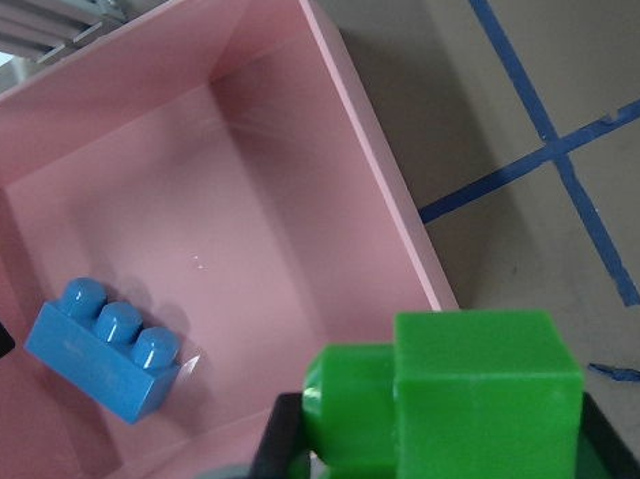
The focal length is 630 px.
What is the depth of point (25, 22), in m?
0.383
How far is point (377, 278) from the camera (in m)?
0.408
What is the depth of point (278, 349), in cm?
42.4
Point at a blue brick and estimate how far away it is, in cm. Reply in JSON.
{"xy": [87, 339], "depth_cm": 41.6}
